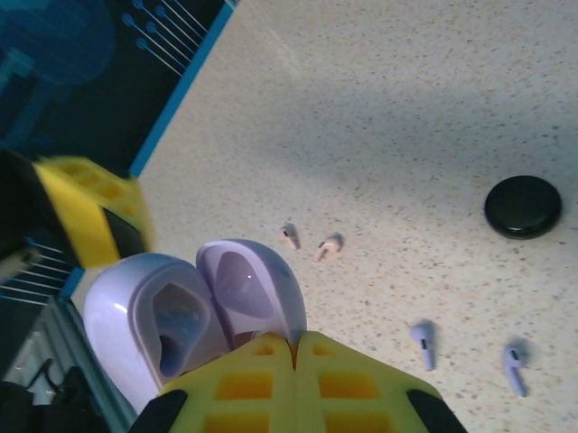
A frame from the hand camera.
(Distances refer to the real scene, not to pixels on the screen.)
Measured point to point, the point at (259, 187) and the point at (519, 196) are 28.9 centimeters apart.
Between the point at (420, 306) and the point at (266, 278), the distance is 24.3 centimeters.
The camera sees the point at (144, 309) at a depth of 7.1 centimeters.
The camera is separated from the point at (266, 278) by 7.8 centimeters.
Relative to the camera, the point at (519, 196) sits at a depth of 25.6 centimeters.
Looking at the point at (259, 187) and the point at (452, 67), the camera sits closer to the point at (452, 67).
